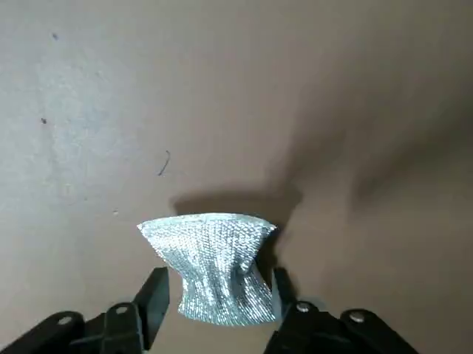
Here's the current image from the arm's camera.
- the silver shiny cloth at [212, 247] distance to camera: 8 inches.
